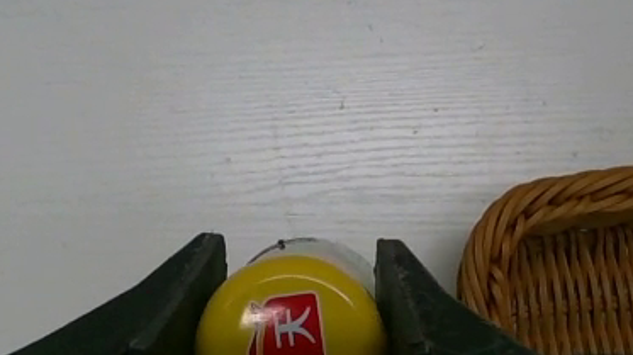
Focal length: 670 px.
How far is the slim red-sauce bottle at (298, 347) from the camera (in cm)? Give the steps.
Real span ≈ 3.2 cm
Edge pixels: (196, 347), (384, 347)
Apparent span = 384 - 196 = 188 px
Depth = focal length * real span / apparent span = 670 * 3.2 / 188 = 11.4 cm
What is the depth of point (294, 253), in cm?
11.9
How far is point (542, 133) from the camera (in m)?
0.31
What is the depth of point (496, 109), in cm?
30.9
